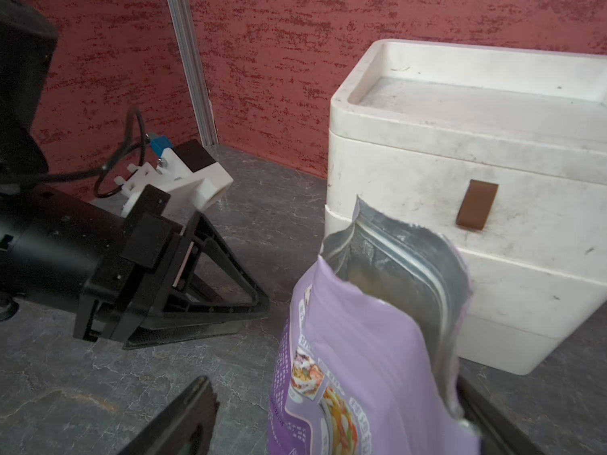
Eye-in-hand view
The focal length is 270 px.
- Left or right of the gripper: the white foam drawer box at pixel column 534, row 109?
- right
- Where is the white foam drawer box vertically relative to where my hand is pointing, in the wrist camera image?
- 0.073 m up
- Would the gripper still be short of the white foam drawer box after advancing 0.3 m in the direction it points? Answer yes or no.
- no
